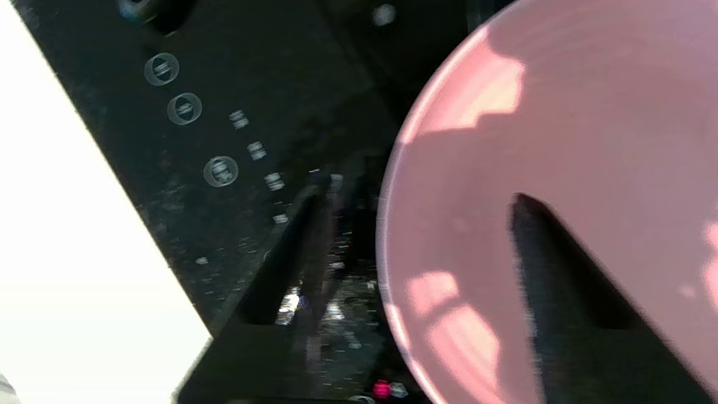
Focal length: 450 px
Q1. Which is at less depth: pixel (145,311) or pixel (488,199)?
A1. Pixel (488,199).

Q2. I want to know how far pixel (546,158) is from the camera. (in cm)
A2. 17.0 cm.

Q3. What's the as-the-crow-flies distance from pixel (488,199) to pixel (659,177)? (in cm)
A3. 6.8 cm.

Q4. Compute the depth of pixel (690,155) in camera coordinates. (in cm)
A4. 16.6 cm.

